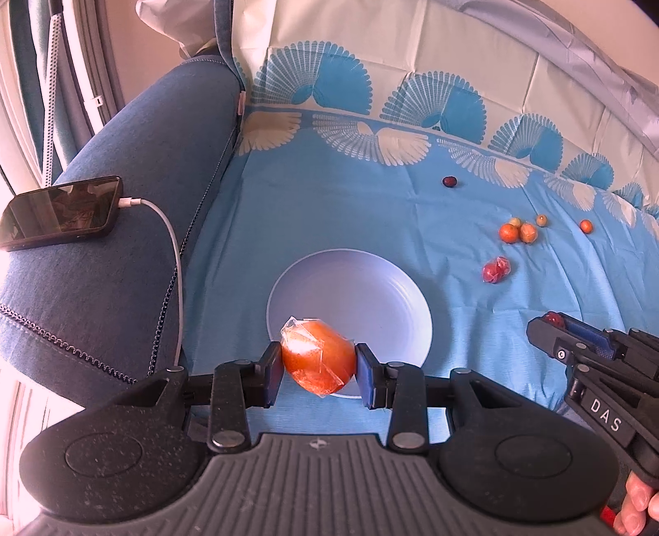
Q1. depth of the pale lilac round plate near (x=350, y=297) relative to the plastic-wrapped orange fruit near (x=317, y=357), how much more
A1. 0.255 metres farther.

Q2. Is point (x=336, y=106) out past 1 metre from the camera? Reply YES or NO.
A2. NO

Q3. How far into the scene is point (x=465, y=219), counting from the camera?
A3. 0.510 metres, roughly.

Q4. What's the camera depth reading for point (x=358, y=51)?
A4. 0.515 metres from the camera.

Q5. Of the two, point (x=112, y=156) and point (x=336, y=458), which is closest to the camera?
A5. Point (x=336, y=458), I think.

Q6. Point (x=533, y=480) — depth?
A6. Roughly 0.039 metres from the viewpoint.

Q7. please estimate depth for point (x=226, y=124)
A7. About 0.497 metres.

